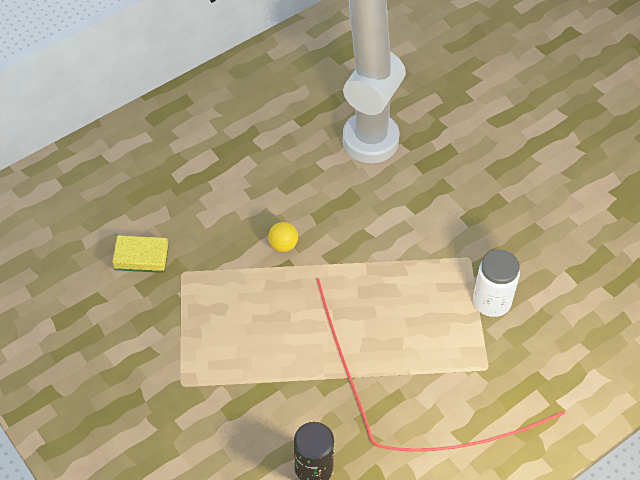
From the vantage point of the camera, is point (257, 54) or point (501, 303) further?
point (257, 54)

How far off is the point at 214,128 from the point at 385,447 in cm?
78.8

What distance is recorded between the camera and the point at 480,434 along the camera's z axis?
2.065 metres

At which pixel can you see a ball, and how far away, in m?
(283, 236), 2.233 m

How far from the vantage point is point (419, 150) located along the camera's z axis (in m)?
2.419

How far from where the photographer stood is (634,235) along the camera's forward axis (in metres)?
2.304

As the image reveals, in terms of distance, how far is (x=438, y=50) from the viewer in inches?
101.38

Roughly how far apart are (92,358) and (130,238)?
0.823 ft

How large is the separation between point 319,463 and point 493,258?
0.494 metres

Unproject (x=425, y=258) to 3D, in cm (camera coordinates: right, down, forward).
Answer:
(20.3, 3.6, 227.0)

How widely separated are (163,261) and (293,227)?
0.254m

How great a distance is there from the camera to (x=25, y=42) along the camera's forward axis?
11.991ft

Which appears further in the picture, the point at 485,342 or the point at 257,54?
the point at 257,54

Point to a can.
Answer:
[313,452]

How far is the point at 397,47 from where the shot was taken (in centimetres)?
257.9

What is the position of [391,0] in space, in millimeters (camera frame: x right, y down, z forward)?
(161, -539, 2660)

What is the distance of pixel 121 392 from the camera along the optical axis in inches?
82.90

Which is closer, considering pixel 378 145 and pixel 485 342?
pixel 485 342

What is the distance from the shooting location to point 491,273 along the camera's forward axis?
6.893ft
